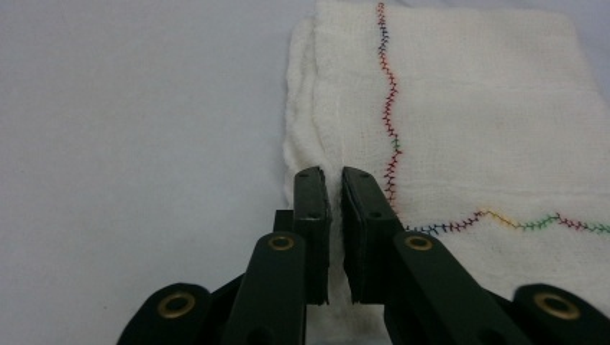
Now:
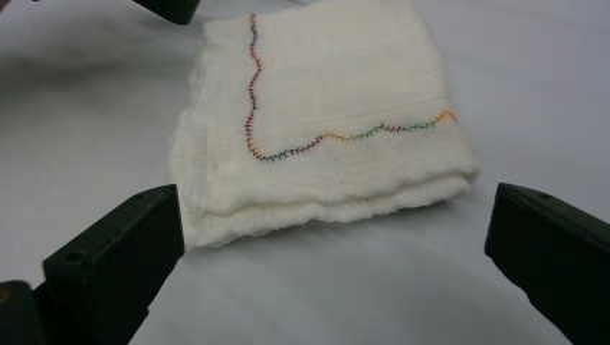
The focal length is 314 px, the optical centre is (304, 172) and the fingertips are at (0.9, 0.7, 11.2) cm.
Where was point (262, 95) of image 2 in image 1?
[404, 132]
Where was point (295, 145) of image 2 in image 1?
[448, 220]
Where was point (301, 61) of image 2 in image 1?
[447, 92]
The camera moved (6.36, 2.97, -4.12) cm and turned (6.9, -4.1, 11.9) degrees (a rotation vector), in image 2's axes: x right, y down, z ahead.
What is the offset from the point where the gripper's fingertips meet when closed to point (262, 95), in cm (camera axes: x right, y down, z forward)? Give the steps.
Same point in image 1: (404, 132)
Lens distortion: small
Corrected for the turn = (404, 132) rotated by (-6.9, 4.1, -11.9) degrees = (421, 147)
Parallax in x = 421 - 262 = 159 px
Pixels from centre = 421 - 304 = 117 px
Depth = (focal length × move right - pixels from centre × move ahead) / parallax = (314 × 6.36 - 117 × (-4.12)) / 159 = (1997.04 - (-482.04)) / 159 = 2479.08 / 159 = 15.6 cm
Right of the camera = (x - centre x) × depth / focal length = (262 - 304) × 15.6 / 314 = -2.1 cm
Down from the camera = (y - centre y) × depth / focal length = (95 - 172) × 15.6 / 314 = -3.8 cm
From the fingertips = (right, down, depth) - fingertips = (-2.1, -3.8, 15.6) - (0.9, 0.7, 11.2) = (-3.0, -4.5, 4.4) cm
Is that point where the fingertips would close? no
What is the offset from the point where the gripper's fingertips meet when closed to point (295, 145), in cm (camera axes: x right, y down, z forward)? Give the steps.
Same point in image 1: (448, 220)
Lens distortion: small
Corrected for the turn = (448, 220) rotated by (-6.9, 4.1, -11.9) degrees = (491, 227)
Parallax in x = 491 - 295 = 196 px
Pixels from centre = 491 - 304 = 187 px
Depth = (focal length × move right - pixels from centre × move ahead) / parallax = (314 × 6.36 - 187 × (-4.12)) / 196 = (1997.04 - (-770.44)) / 196 = 2767.48 / 196 = 14.1 cm
Right of the camera = (x - centre x) × depth / focal length = (295 - 304) × 14.1 / 314 = -0.4 cm
Down from the camera = (y - centre y) × depth / focal length = (145 - 172) × 14.1 / 314 = -1.2 cm
From the fingertips = (right, down, depth) - fingertips = (-0.4, -1.2, 14.1) - (0.9, 0.7, 11.2) = (-1.3, -1.9, 2.9) cm
Is that point where the fingertips would close? no
